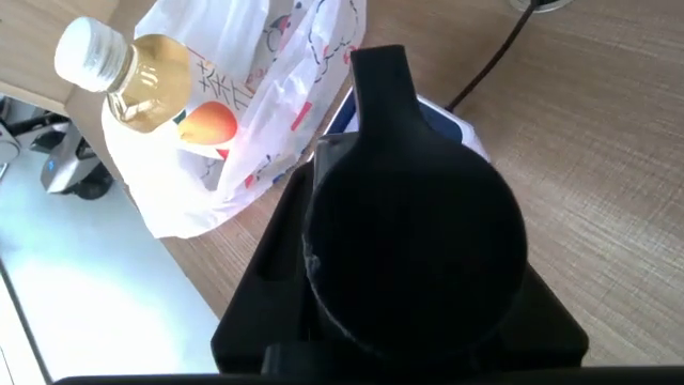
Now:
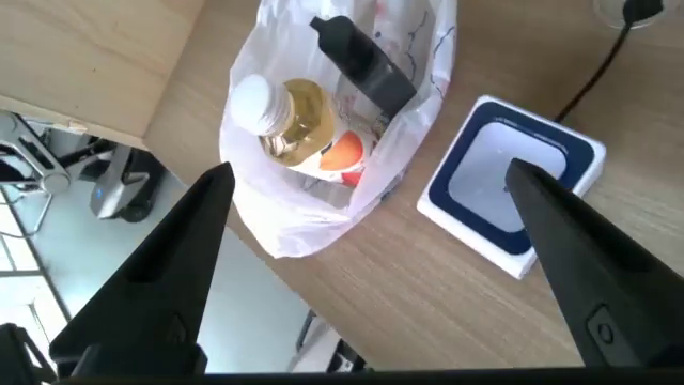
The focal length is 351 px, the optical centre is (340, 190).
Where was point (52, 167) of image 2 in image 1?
[1, 134]
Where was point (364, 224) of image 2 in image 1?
[260, 207]
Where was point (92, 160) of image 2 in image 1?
[46, 131]
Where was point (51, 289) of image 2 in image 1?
[0, 264]
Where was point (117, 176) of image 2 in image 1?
[71, 150]
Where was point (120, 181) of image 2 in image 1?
[74, 155]
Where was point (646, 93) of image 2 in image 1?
[541, 81]
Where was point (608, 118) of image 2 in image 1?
[503, 105]
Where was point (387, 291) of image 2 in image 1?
hidden
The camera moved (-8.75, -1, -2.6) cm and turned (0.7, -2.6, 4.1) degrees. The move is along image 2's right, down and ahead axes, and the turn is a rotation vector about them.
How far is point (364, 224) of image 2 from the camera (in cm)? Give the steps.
Same point in image 1: (260, 207)
Lens distortion: small
With the camera's turn undone = (260, 207) rotated by (-0.7, 2.6, -4.1) degrees = (278, 216)
Parallax in x = 278 - 364 = -86 px
Pixels from centre = 278 - 340 = -62 px
Depth = (focal length × move right - pixels from centre × move ahead) / parallax = (351 × (-8.75) - (-62) × (-2.6)) / (-86) = (-3071.25 - 161.2) / (-86) = -3232.45 / (-86) = 37.6 cm
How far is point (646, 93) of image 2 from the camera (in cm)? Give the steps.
Same point in image 1: (541, 81)
Lens distortion: small
With the camera's turn undone = (541, 81) rotated by (-0.7, 2.6, -4.1) degrees = (553, 68)
Parallax in x = 553 - 646 = -93 px
Pixels from centre = 553 - 340 = 213 px
Depth = (focal length × move right - pixels from centre × move ahead) / parallax = (351 × (-8.75) - 213 × (-2.6)) / (-93) = (-3071.25 - (-553.8)) / (-93) = -2517.45 / (-93) = 27.1 cm
